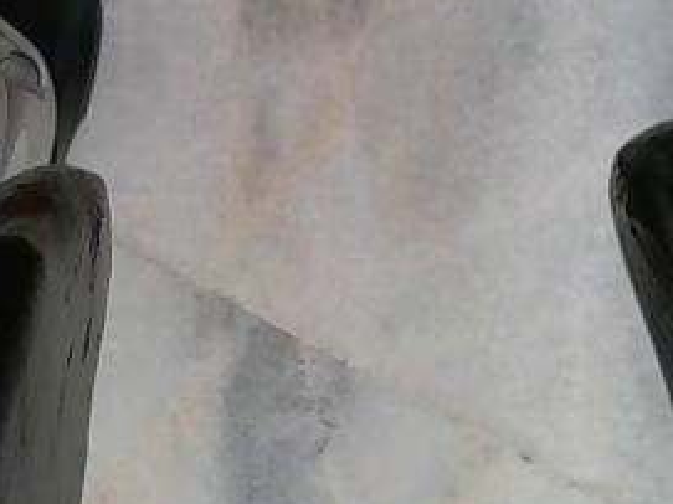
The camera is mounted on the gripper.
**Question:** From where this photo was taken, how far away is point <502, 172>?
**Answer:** Point <502, 172> sits about 68.4 centimeters away.

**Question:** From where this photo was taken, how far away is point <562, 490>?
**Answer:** Point <562, 490> sits about 76.4 centimeters away.

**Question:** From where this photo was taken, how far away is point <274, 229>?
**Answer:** Point <274, 229> sits about 66.7 centimeters away.

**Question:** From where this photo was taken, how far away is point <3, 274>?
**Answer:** Point <3, 274> sits about 7.1 centimeters away.

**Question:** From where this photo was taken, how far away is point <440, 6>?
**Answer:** Point <440, 6> sits about 64.3 centimeters away.

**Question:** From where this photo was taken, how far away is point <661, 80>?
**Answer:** Point <661, 80> sits about 68.7 centimeters away.

